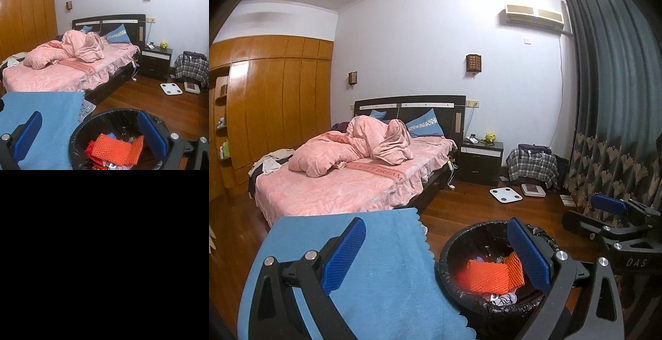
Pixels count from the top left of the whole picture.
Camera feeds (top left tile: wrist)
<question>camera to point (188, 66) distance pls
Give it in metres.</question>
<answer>1.480 metres.</answer>
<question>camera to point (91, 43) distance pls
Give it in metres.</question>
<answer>1.247 metres.</answer>
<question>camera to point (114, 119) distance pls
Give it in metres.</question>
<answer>0.504 metres.</answer>
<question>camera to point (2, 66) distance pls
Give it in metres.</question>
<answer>1.323 metres.</answer>
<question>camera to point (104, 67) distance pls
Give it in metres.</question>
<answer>1.291 metres.</answer>
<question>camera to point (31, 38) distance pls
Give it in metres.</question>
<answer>2.766 metres.</answer>
